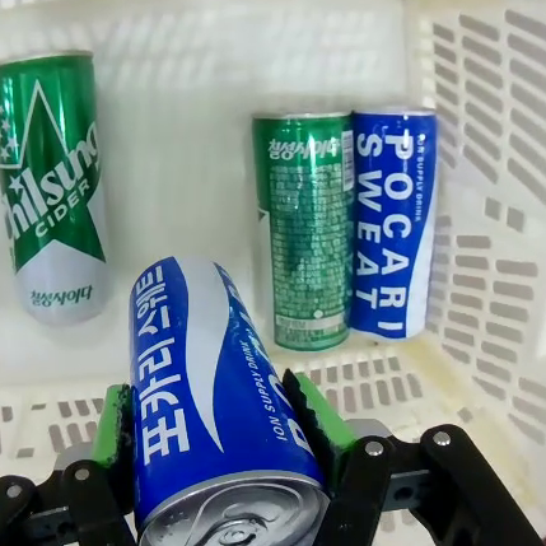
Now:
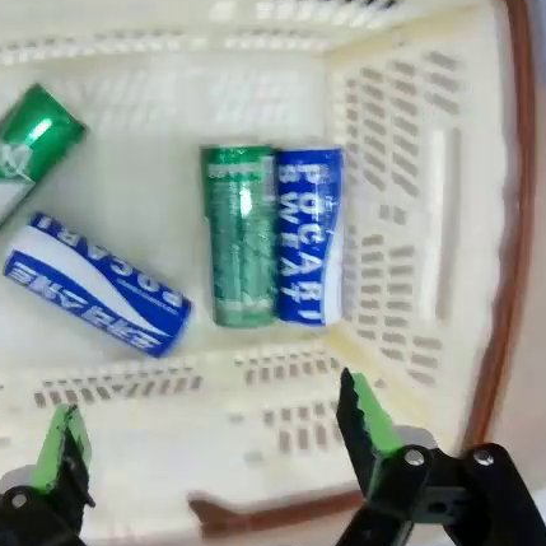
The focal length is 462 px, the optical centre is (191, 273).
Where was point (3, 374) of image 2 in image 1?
[12, 393]
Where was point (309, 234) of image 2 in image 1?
[395, 226]
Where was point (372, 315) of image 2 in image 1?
[466, 332]
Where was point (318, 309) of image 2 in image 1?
[400, 320]
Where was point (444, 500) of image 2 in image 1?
on the gripper
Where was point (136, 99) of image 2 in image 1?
[164, 48]
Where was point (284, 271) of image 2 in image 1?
[361, 271]
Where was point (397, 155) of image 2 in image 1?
[516, 139]
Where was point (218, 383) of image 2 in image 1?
hidden
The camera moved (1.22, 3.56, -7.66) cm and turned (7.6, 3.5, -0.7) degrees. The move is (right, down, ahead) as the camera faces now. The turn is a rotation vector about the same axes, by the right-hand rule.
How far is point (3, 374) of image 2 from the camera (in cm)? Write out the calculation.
Same point in image 1: (12, 393)
Lens distortion: too large to triangulate
Depth ≈ 34.8 cm
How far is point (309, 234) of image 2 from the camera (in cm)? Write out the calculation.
Same point in image 1: (395, 226)
Lens distortion: too large to triangulate
Depth ≈ 31.2 cm
